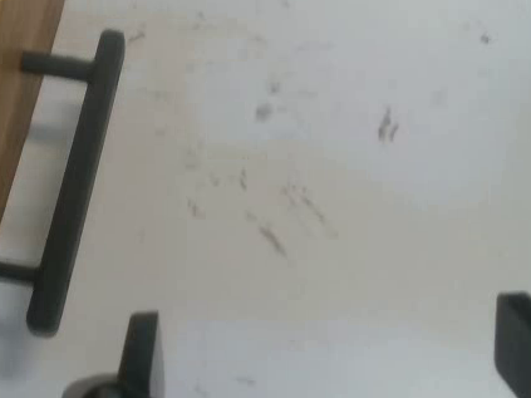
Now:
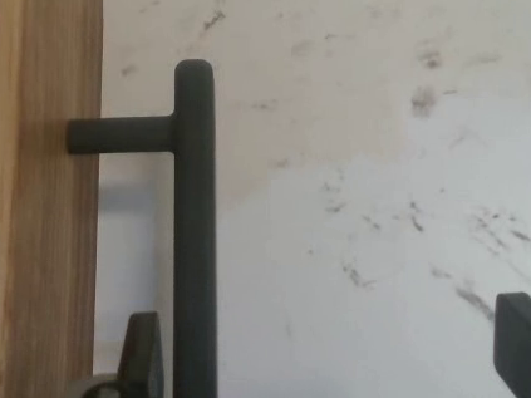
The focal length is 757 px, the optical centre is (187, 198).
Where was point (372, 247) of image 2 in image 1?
[210, 193]
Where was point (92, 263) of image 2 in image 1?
[16, 164]
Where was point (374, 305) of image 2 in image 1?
[204, 228]
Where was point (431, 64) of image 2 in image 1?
[273, 90]
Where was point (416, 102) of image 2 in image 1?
[259, 111]
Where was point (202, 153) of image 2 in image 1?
[108, 85]
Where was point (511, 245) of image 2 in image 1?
[300, 207]
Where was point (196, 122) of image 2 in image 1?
[108, 66]
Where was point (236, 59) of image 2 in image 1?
[146, 63]
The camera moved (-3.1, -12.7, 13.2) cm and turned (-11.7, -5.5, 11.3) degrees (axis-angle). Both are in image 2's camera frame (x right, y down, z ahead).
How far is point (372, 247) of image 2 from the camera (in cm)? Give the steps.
In image 1: (210, 193)
Lens distortion: small
Corrected for the turn = (210, 193) rotated by (11.7, 5.5, -11.3) degrees = (267, 24)
Disparity in y = 24 - 247 = -223 px
Pixels from centre = 24 - 198 = -174 px
Depth = (focal length * move down - pixels from centre * move ahead) / disparity = (757 * (-12.7) - (-174) * 13.2) / (-223) = (-9613.9 - (-2296.8)) / (-223) = -7317.1 / (-223) = 32.8 cm
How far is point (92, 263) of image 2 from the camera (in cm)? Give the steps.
In image 1: (16, 164)
Lens distortion: small
Corrected for the turn = (16, 164) rotated by (11.7, 5.5, -11.3) degrees = (69, 36)
Disparity in y = 36 - 263 = -227 px
Pixels from centre = 36 - 198 = -162 px
Depth = (focal length * move down - pixels from centre * move ahead) / disparity = (757 * (-12.7) - (-162) * 13.2) / (-227) = (-9613.9 - (-2138.4)) / (-227) = -7475.5 / (-227) = 32.9 cm
